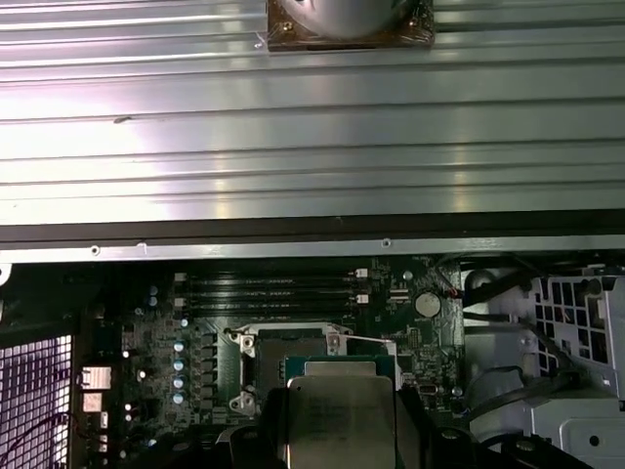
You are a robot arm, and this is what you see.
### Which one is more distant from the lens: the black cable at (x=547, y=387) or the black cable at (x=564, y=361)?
Farther: the black cable at (x=564, y=361)

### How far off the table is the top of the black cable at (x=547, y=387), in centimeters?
Its top is 10.9 centimetres up.

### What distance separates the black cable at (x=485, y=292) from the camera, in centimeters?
The camera is 32.8 centimetres from the black cable at (x=485, y=292).

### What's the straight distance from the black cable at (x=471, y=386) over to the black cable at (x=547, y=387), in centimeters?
5.4 centimetres

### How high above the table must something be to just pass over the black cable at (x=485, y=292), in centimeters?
It reaches 3.1 centimetres.

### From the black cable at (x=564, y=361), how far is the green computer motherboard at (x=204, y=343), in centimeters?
Just about 27.4 centimetres.

